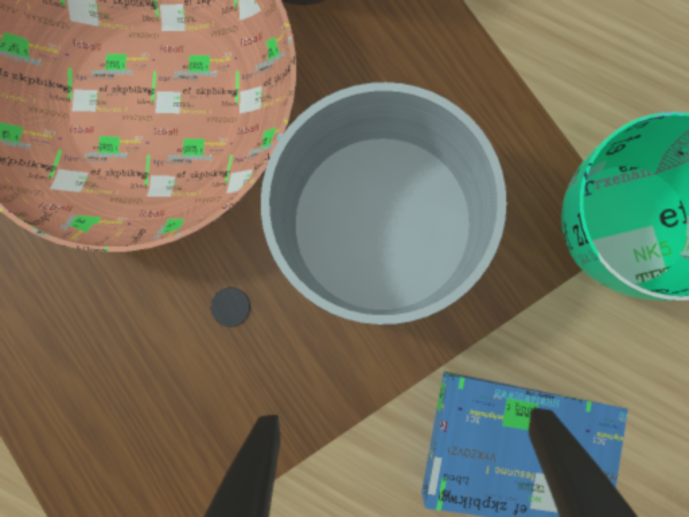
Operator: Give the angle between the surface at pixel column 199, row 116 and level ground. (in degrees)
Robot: 0 deg.
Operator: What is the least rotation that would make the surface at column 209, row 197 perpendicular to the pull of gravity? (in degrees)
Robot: 40 deg.
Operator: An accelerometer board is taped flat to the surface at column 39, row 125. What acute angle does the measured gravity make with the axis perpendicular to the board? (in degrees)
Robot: 36 deg.
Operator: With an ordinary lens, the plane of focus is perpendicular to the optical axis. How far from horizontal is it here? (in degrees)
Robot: 7 deg.
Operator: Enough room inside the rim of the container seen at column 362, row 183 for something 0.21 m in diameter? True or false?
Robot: False.
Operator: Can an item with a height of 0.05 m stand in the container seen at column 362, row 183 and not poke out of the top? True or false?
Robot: True.
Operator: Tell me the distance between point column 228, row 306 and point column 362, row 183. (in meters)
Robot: 0.11 m.
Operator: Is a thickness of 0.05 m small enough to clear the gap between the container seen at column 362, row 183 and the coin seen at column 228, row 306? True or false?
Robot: False.
